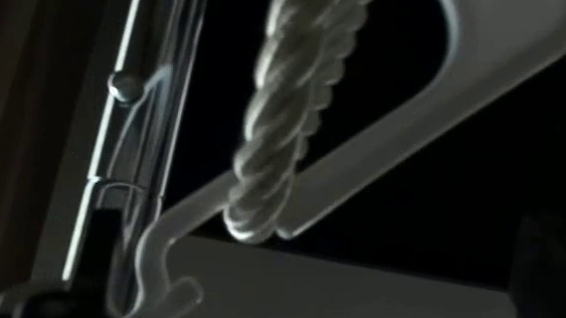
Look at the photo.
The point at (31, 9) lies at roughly 104.8cm from the camera.
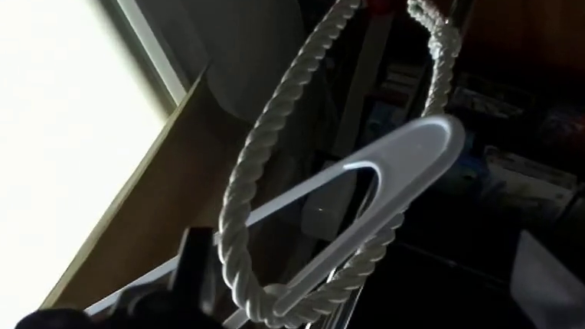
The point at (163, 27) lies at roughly 122.2cm from the camera.
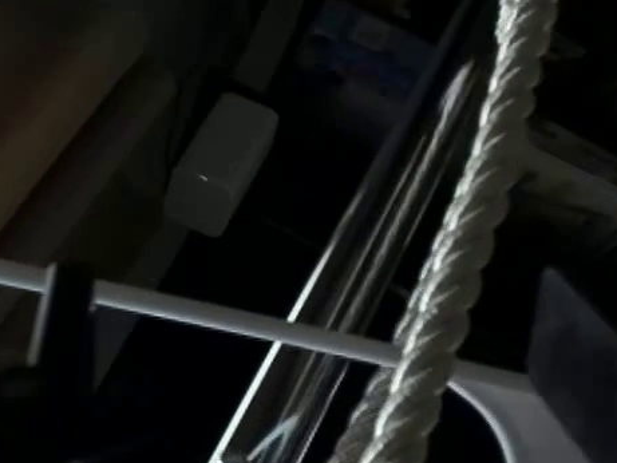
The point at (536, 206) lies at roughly 172.0cm from the camera.
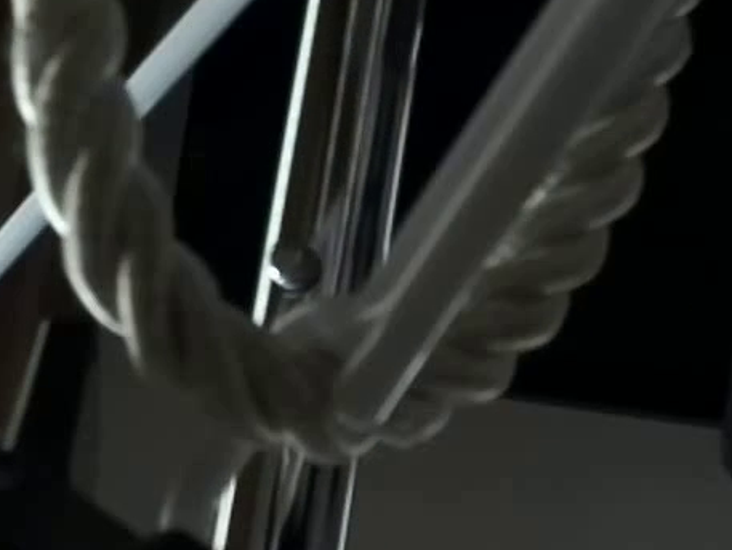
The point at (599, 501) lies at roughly 152.6cm from the camera.
